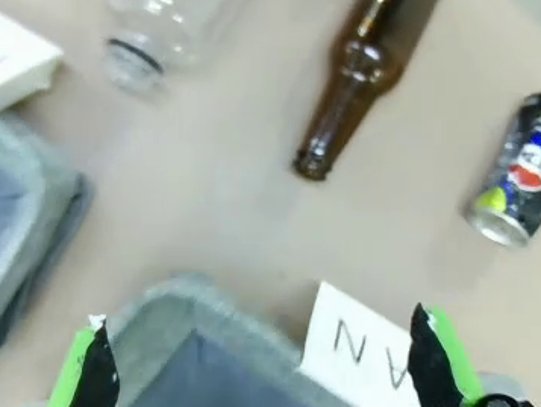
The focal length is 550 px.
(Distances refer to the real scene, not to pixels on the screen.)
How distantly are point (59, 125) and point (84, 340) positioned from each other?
0.872ft

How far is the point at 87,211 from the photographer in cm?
36.3

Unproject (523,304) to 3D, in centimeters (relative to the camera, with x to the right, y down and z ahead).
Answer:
(20.5, 8.1, 41.0)

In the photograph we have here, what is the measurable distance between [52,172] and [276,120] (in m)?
0.160

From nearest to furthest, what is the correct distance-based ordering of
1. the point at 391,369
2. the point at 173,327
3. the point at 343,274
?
the point at 391,369, the point at 173,327, the point at 343,274

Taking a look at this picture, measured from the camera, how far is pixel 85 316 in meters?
0.358

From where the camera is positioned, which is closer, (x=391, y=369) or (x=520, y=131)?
(x=391, y=369)

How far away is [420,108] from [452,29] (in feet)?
0.250

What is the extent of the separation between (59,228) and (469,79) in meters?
0.327

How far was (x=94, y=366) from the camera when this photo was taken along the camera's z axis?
0.432 feet

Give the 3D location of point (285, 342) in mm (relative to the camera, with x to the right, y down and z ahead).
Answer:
(8, 72, 281)

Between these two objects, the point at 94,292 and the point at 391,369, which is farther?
the point at 94,292

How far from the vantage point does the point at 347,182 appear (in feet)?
1.290

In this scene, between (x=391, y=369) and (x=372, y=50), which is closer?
(x=391, y=369)

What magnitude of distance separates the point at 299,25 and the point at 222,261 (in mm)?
182

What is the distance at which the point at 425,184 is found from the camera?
0.402 m

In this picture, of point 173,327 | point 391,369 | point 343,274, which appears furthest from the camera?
point 343,274

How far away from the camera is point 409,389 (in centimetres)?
31.0

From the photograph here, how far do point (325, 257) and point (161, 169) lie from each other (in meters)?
0.130

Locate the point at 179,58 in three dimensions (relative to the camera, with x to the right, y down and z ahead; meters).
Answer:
(-0.062, -0.099, 0.366)

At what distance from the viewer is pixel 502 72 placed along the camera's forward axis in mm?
421

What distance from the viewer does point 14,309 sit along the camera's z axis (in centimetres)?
31.4

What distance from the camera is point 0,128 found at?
0.263 m
